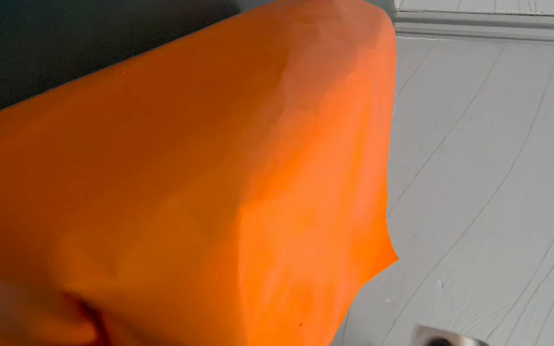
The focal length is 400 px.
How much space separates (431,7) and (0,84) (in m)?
0.753

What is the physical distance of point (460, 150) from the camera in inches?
28.57

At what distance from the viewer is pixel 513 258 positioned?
2.249 ft

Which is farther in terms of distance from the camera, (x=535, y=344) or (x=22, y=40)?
(x=535, y=344)

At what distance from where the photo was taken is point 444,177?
723 mm

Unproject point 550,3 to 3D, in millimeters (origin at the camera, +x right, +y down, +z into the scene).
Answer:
(370, -225, 683)

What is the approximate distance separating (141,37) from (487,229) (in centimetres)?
67.1

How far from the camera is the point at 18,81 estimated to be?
0.319 feet

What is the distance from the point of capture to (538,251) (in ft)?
2.238

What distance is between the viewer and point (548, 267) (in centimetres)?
67.7

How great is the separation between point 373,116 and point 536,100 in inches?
25.37

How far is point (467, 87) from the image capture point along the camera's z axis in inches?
29.22

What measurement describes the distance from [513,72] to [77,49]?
2.472ft

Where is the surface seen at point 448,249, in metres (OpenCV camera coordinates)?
(0.250, 0.112, 0.703)

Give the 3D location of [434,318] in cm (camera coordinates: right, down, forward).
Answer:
(22.7, 20.9, 68.9)

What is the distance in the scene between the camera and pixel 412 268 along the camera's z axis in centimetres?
70.7

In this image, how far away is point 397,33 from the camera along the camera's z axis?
0.781 meters

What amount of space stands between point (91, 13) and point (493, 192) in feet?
2.298

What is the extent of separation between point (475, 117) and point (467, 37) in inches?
5.02
